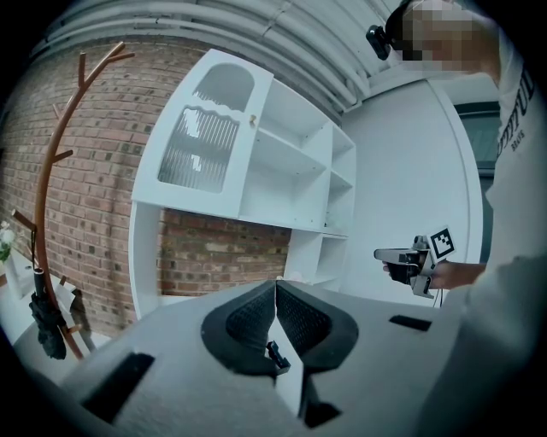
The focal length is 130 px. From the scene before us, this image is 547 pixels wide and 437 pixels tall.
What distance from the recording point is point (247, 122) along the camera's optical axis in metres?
0.357

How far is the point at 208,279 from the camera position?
0.626m

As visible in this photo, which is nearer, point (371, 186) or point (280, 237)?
point (280, 237)

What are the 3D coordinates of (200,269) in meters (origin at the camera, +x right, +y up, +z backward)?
(-0.382, -0.267, -0.603)

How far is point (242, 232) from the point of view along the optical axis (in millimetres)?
710

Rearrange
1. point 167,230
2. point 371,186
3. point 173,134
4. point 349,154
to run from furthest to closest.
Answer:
point 371,186 > point 349,154 > point 167,230 > point 173,134

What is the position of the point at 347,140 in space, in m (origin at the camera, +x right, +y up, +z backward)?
(0.489, 0.518, -0.708)

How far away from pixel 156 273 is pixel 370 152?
1.785 meters

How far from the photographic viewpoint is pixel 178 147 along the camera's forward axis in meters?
0.276

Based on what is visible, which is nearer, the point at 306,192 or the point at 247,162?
the point at 247,162

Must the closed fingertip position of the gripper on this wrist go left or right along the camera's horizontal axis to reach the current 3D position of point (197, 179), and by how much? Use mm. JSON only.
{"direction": "left", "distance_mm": 212}

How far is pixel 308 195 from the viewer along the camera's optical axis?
0.680 metres

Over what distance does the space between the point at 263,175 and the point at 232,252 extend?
1.490ft

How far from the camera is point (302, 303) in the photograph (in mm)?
74

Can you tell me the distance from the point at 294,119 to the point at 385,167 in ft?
2.780

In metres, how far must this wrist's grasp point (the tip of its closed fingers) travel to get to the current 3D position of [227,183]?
0.310

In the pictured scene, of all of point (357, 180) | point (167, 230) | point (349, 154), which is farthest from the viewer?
point (357, 180)

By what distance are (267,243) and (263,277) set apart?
0.232 m

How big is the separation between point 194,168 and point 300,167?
0.508 metres

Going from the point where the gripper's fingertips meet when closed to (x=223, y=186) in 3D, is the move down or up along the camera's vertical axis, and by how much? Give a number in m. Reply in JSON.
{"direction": "up", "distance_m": 0.143}

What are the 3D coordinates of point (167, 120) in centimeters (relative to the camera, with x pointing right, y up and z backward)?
(-28.8, 26.9, -24.3)

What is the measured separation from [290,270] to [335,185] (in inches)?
24.19

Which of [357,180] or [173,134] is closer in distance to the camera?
[173,134]

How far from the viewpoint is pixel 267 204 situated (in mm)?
694

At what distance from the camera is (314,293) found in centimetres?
8.5

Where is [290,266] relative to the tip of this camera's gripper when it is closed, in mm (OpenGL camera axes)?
(93, -233, -627)

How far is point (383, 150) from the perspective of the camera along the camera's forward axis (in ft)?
2.784
